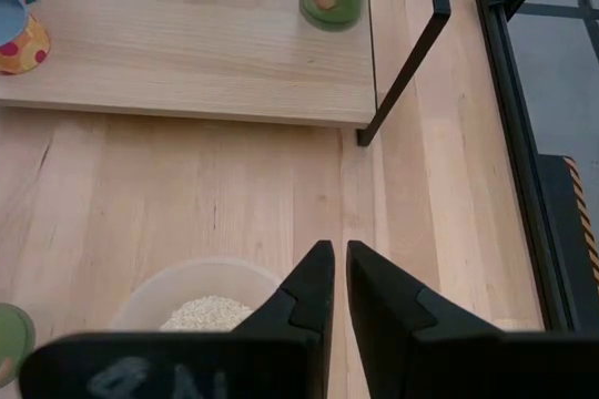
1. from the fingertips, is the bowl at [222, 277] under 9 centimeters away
No
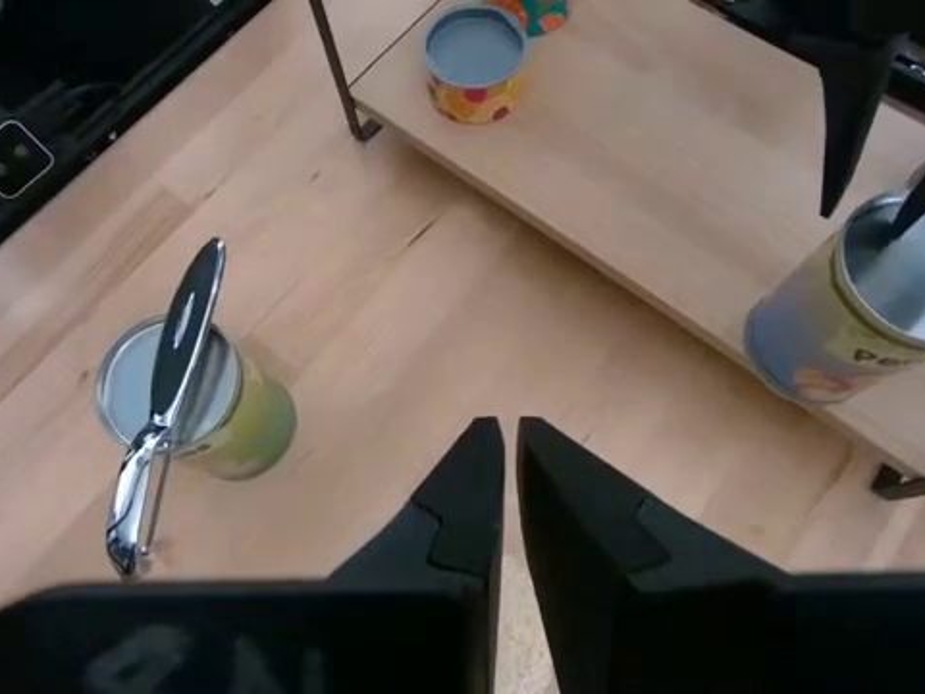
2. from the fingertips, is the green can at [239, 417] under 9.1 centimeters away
No
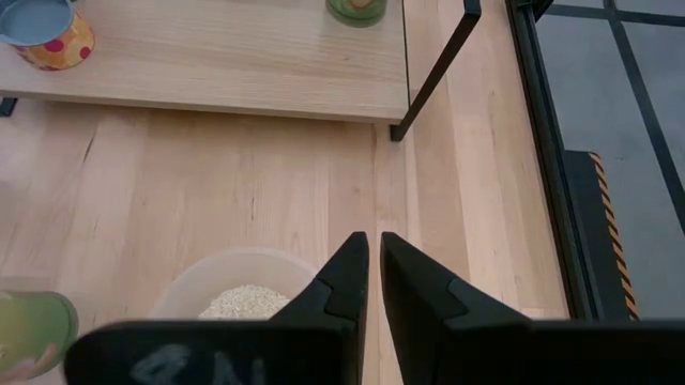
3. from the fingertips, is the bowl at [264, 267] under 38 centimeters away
Yes
